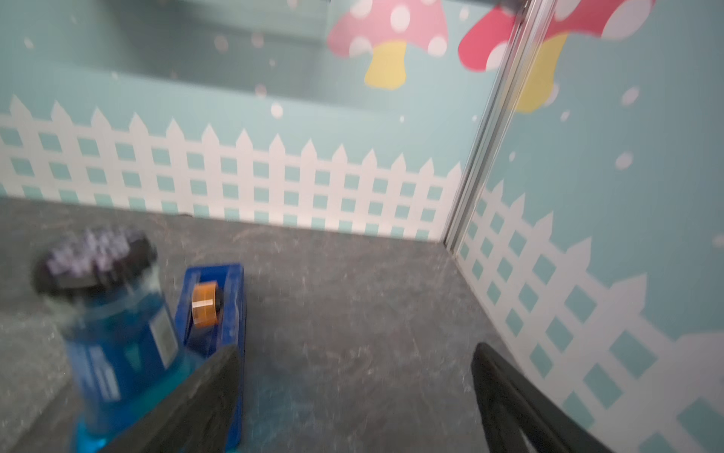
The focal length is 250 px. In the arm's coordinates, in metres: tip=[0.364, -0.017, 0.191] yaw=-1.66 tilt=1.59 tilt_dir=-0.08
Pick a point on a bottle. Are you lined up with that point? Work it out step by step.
Bottle: at (117, 337)
Going straight down, the gripper lands: below the picture
Gap right in the picture ≈ -0.095 m
Gap up in the picture ≈ 0.006 m
Picture right, in the arm's axes = (cos(yaw), sin(yaw)) = (cos(-1.66), sin(-1.66)) = (-0.089, -0.996)
Picture up, in the arm's axes = (-sin(yaw), cos(yaw)) = (0.996, -0.089)
Move = gap right · picture right + gap up · picture up = -0.095 · (-0.089, -0.996) + 0.006 · (0.996, -0.089) = (0.014, 0.094) m
Target = tip + move = (0.364, -0.017) + (0.014, 0.094) = (0.378, 0.077) m
Distance to move = √(0.014² + 0.094²) = 0.095 m
Lined up (within 0.02 m)? 0.095 ≥ 0.02, so no
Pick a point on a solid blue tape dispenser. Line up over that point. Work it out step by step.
Solid blue tape dispenser: at (235, 302)
Going straight down, the gripper lands: below the picture
Gap right in the picture ≈ -0.110 m
Gap up in the picture ≈ 0.133 m
Picture right, in the arm's axes = (cos(yaw), sin(yaw)) = (cos(-1.66), sin(-1.66)) = (-0.089, -0.996)
Picture up, in the arm's axes = (-sin(yaw), cos(yaw)) = (0.996, -0.089)
Move = gap right · picture right + gap up · picture up = -0.110 · (-0.089, -0.996) + 0.133 · (0.996, -0.089) = (0.142, 0.098) m
Target = tip + move = (0.364, -0.017) + (0.142, 0.098) = (0.506, 0.081) m
Distance to move = √(0.142² + 0.098²) = 0.173 m
Lined up before moving (within 0.02 m)? 0.173 ≥ 0.02, so no
